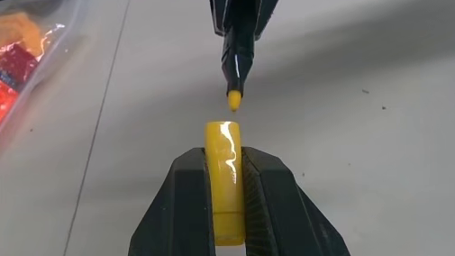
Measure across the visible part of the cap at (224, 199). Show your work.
Actual size ≈ 3.3 cm
Edge pixels: (221, 121), (227, 245)
Size in pixels = √((227 − 221)² + (245 − 121)²) = 124 px
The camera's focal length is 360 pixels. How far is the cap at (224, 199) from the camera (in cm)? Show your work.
Distance = focal length × actual size ÷ size in pixels = 360 × 3.3 ÷ 124 = 9.6 cm
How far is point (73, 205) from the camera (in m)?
0.26
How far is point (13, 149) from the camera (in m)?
0.32
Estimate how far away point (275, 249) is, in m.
0.06
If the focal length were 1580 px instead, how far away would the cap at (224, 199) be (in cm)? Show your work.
Distance = focal length × actual size ÷ size in pixels = 1580 × 3.3 ÷ 124 = 42.0 cm
